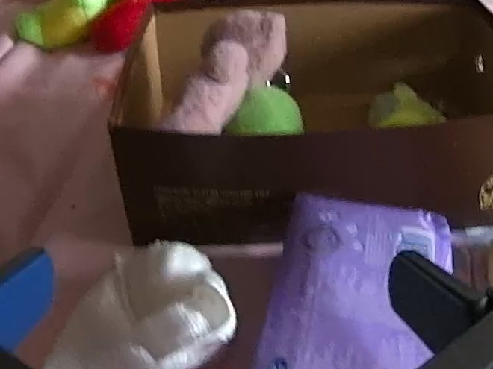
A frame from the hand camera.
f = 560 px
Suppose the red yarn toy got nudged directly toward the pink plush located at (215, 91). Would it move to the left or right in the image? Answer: right
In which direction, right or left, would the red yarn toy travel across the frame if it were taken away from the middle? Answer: left
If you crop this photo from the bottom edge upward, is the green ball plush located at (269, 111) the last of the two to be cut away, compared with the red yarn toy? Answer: no
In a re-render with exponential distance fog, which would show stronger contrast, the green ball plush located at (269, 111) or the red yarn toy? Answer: the green ball plush
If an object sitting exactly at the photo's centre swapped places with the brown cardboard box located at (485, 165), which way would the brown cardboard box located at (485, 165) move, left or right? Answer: left
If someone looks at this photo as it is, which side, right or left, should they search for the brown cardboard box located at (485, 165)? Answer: right
